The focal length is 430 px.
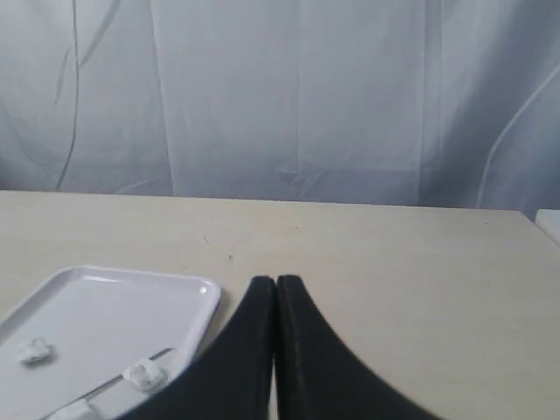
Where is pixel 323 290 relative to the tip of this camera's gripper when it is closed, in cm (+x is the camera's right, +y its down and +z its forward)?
(5.2, 8.1, 37.0)

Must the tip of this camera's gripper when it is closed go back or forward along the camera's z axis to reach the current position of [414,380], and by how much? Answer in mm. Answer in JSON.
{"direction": "forward", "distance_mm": 256}

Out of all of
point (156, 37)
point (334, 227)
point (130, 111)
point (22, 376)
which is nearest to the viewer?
point (22, 376)

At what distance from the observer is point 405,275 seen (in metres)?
0.522

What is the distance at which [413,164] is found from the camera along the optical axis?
770 millimetres

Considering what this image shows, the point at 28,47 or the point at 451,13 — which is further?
the point at 28,47

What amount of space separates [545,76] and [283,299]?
757mm

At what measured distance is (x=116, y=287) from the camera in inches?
19.11

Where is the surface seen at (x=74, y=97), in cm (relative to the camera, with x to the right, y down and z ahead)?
(-37.3, -17.3, 79.7)

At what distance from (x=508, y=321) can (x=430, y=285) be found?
85mm

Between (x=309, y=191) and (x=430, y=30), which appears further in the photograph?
(x=309, y=191)

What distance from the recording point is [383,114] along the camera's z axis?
0.739 metres

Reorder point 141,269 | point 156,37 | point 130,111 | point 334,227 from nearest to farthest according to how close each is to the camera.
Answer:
point 141,269 → point 334,227 → point 156,37 → point 130,111

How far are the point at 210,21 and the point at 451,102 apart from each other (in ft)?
1.377

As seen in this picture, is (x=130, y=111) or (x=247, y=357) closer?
(x=247, y=357)

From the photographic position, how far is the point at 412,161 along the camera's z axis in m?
0.767

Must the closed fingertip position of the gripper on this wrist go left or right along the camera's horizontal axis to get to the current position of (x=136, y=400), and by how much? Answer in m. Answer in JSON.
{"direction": "left", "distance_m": 0.112}

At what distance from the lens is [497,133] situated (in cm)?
73.4

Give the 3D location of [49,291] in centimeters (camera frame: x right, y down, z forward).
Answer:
(-24.9, 10.9, 47.3)

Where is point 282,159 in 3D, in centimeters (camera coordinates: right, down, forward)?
(0.7, -5.9, 79.5)

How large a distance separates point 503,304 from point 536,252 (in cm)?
14.7

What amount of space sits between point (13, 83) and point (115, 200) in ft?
1.058

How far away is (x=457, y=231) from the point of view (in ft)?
2.055

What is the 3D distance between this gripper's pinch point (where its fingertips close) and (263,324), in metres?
0.032

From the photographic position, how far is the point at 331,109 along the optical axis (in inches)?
29.39

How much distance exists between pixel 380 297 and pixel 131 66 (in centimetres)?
57.3

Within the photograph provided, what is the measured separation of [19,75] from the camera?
79.2 cm
